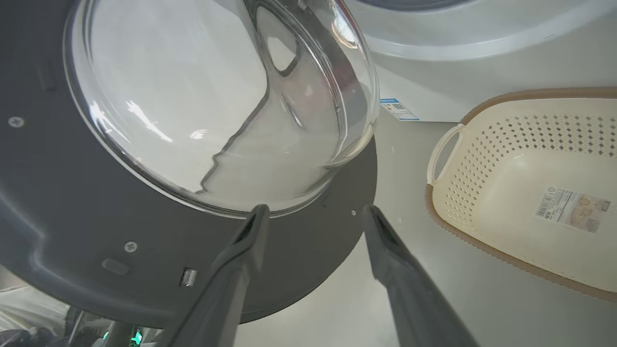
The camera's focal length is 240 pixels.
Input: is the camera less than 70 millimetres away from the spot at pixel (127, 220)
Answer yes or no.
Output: no
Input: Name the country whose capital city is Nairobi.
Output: Kenya
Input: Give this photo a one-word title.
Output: Laundry
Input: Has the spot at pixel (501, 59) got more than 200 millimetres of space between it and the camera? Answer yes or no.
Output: yes
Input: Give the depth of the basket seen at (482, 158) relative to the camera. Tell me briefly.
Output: 358 millimetres, roughly.
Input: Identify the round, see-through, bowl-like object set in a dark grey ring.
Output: Washing machine door glass
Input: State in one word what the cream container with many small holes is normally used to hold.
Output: Laundry
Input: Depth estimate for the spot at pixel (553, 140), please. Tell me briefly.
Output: The camera is 352 millimetres from the spot at pixel (553, 140).
